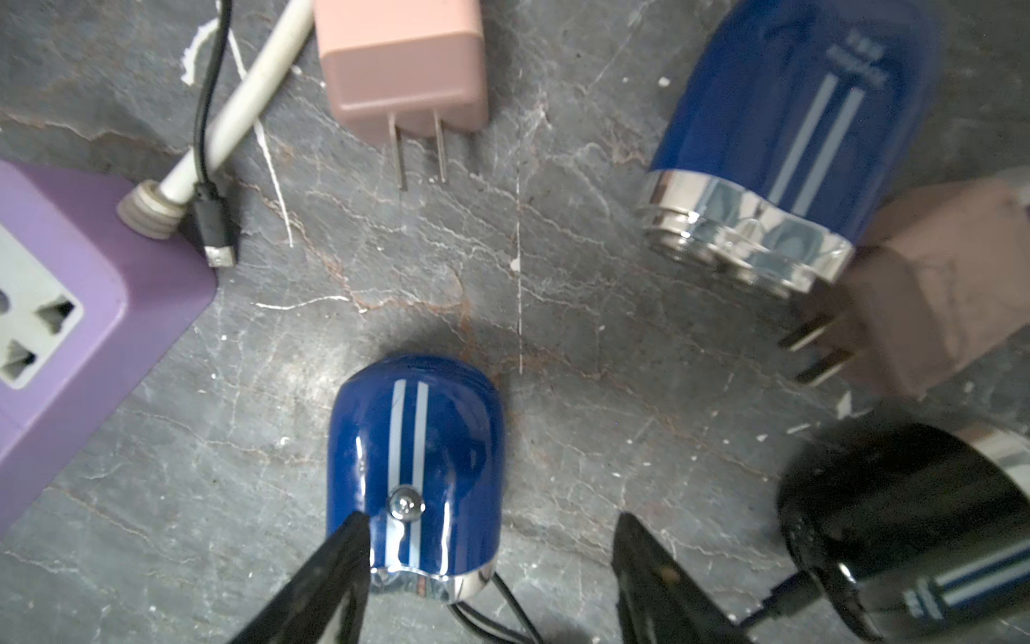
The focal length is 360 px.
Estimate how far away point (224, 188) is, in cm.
11.9
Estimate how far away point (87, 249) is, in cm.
9.4
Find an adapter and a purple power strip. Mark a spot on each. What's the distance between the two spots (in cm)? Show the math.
Adapter: at (402, 55), depth ~ 8.8 cm
Purple power strip: at (141, 285), depth ~ 9.9 cm
Difference across the image ~ 9.1 cm
Depth difference = 9.9 - 8.8 = 1.1 cm
Total distance = sqrt(difference across the image**2 + depth difference**2) = sqrt(9.1**2 + 1.1**2) = 9.2 cm
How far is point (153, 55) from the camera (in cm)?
11.2
